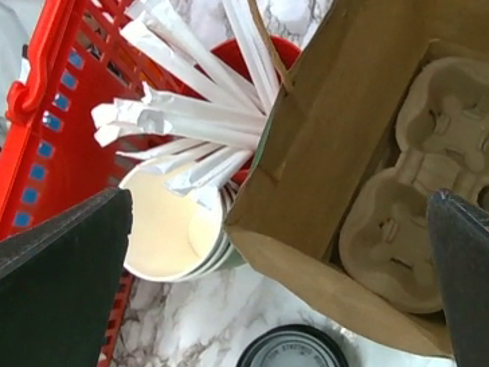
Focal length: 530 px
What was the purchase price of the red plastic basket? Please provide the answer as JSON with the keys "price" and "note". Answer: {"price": null, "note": "The price cannot be determined from the photo."}
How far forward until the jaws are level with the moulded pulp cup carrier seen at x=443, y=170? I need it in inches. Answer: Approx. 6.9 in
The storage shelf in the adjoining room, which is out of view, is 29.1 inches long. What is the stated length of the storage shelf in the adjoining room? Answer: 29.1 inches
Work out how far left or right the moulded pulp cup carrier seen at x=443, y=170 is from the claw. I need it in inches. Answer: 5.0 in right
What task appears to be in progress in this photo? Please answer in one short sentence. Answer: A gripper appears to be handling or packing takeaway drink supplies.
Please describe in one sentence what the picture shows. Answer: The picture shows two dark gripper fingers above a marble-patterned surface holding a red plastic basket, stacked paper cups, white paper-wrapped straws, a dark round lid, and a brown paper bag with a moulded pulp cup carrier inside.
